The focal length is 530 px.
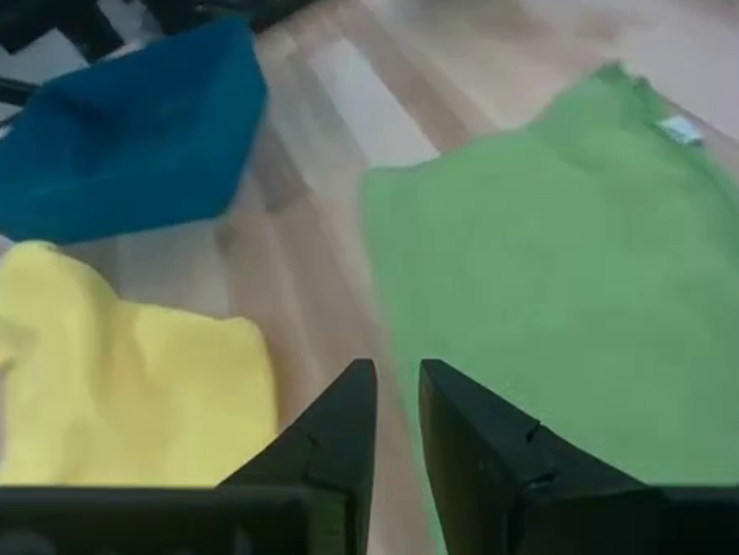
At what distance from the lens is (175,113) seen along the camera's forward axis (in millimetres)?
540

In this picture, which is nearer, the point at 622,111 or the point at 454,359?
the point at 454,359

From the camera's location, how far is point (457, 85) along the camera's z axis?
1.351 ft

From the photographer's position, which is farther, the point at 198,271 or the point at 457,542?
the point at 198,271

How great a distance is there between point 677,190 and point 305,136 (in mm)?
275

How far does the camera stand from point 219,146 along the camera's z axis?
40.3cm

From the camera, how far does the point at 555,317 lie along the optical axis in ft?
0.895

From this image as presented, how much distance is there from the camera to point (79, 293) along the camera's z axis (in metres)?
0.344

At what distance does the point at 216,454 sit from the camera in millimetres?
285

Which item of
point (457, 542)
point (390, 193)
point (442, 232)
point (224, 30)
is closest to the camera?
point (457, 542)

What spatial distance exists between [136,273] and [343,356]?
0.208 metres

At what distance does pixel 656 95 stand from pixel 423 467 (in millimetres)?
269

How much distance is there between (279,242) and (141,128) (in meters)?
0.281

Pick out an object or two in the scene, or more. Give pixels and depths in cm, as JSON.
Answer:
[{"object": "green towel", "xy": [589, 270], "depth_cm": 28.1}]

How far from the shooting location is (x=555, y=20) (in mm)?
418

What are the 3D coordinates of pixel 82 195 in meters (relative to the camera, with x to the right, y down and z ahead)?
(-0.224, -0.064, 0.403)

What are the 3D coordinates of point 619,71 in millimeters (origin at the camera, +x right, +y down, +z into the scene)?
(165, -137, 361)

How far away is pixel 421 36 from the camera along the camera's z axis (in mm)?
469
